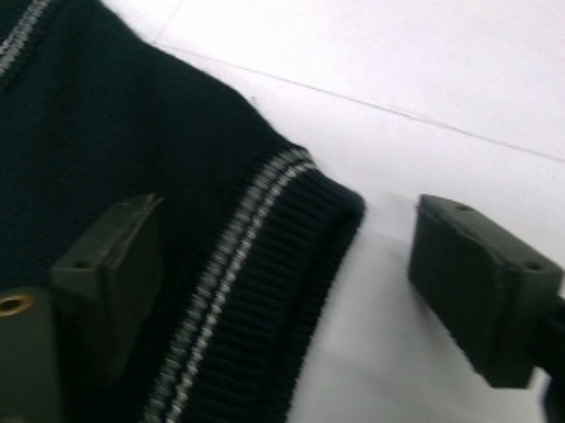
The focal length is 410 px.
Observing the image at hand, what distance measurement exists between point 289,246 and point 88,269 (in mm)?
55

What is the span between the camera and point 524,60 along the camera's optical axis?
0.528 ft

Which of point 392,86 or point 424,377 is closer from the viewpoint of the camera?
point 424,377

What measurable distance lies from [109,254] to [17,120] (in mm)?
102

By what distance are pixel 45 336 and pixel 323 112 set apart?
0.118m

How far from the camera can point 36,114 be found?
14.2cm

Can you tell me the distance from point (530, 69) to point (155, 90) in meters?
0.141

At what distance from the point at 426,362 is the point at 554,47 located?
0.433 feet

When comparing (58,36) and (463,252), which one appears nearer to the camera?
(463,252)

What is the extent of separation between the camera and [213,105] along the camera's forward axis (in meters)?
0.142

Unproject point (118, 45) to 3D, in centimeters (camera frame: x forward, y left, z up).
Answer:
(15.8, 6.6, 6.7)

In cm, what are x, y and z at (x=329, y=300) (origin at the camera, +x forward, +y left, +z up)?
(10.9, -1.2, -2.4)

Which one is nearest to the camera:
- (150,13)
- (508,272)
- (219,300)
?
(508,272)

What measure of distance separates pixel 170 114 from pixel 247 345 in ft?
0.275

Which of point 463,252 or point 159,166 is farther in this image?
point 159,166

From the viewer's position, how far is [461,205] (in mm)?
99

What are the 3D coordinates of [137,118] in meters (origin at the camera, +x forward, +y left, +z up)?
(0.139, 0.051, 0.033)

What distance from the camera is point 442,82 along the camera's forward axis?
15.6 cm

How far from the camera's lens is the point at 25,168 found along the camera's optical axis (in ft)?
0.430

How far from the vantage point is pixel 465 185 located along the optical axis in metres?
0.140

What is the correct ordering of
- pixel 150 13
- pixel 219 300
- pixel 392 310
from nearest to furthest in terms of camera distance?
pixel 219 300
pixel 392 310
pixel 150 13

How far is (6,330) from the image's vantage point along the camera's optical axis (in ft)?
0.195

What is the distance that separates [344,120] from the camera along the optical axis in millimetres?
149
